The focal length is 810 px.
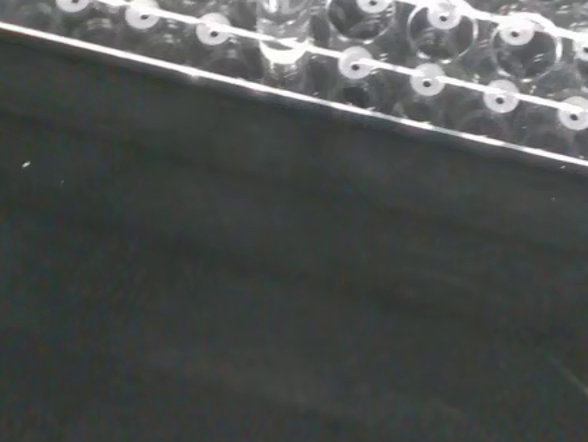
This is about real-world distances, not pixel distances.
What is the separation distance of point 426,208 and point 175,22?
10.1cm

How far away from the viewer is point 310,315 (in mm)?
242

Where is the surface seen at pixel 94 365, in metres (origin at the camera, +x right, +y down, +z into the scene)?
(-0.058, 0.042, 0.239)

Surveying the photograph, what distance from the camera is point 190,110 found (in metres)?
0.262

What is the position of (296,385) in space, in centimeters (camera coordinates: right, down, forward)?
(0.1, 4.8, 23.6)

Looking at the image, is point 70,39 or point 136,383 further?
point 70,39

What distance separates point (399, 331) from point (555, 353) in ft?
0.151

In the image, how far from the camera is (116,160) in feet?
0.845

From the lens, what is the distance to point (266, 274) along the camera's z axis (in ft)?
0.807

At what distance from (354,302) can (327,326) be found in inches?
0.43

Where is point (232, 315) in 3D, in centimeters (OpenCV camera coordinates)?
(-1.8, 2.8, 24.3)

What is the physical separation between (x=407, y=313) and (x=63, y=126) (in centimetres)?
12.3

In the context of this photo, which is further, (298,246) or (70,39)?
(70,39)

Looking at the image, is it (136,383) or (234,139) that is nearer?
(136,383)

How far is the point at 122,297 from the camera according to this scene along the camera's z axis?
0.803ft

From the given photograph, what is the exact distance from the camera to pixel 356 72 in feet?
0.856

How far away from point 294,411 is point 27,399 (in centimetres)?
7.6

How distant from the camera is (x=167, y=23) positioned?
267mm

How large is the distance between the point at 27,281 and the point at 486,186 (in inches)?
5.60

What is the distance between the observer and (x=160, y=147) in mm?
259

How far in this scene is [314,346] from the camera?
0.786ft
